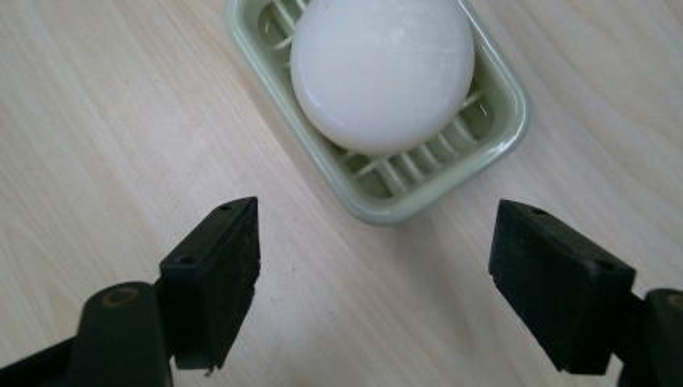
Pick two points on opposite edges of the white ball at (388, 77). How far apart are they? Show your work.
True span ≈ 6.2 cm
Edges: (292, 77), (471, 77)
Span in pixels = 471 - 292 = 179 px
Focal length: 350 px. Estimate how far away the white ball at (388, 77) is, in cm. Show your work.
Distance = focal length · true span / span in pixels = 350 · 6.2 / 179 = 12.1 cm
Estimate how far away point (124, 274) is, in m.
0.185
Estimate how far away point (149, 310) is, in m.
0.060
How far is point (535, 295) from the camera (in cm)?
8.0
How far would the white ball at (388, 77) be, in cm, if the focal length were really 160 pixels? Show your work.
Distance = focal length · true span / span in pixels = 160 · 6.2 / 179 = 5.5 cm
